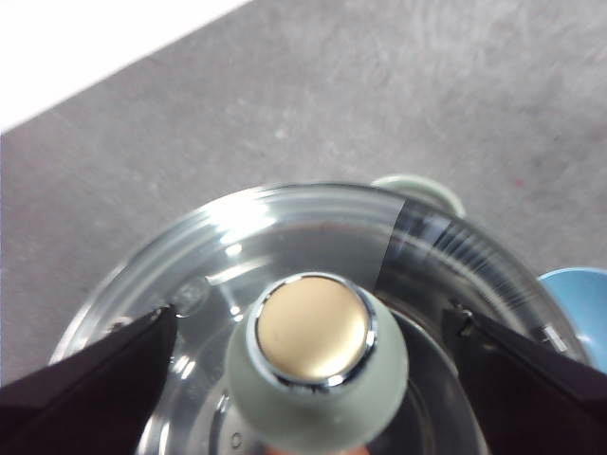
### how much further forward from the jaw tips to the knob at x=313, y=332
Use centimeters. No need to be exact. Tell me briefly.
Approximately 1 centimeter.

